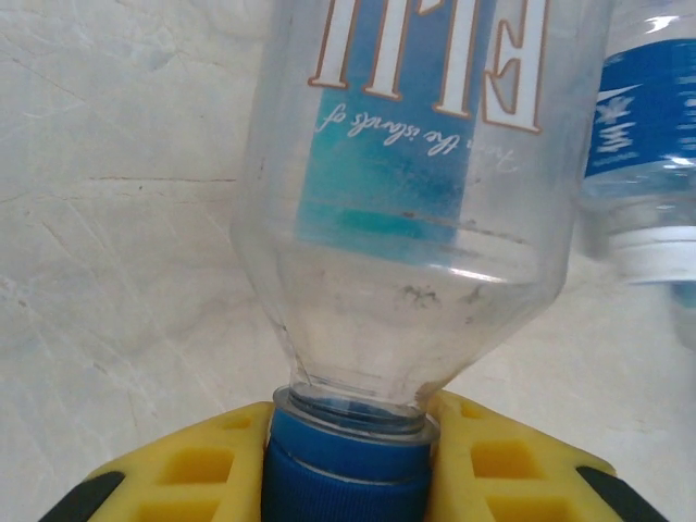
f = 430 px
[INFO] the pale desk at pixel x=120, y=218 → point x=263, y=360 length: 72 mm
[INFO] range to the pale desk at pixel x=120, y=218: 150 mm
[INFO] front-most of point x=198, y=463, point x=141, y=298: Point x=198, y=463
